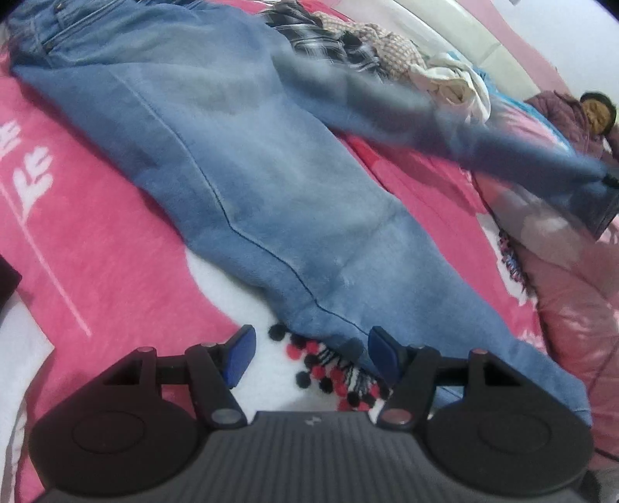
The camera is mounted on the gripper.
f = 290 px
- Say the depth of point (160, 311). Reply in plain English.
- About 143 mm from the camera.
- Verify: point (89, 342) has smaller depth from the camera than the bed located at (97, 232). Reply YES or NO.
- YES.
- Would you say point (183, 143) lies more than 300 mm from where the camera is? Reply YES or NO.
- NO.
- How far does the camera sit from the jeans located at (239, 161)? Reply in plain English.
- The depth is 180 mm.
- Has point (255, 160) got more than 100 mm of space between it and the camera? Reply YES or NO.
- YES.
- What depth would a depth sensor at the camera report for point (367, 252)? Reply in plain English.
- Depth: 214 mm.
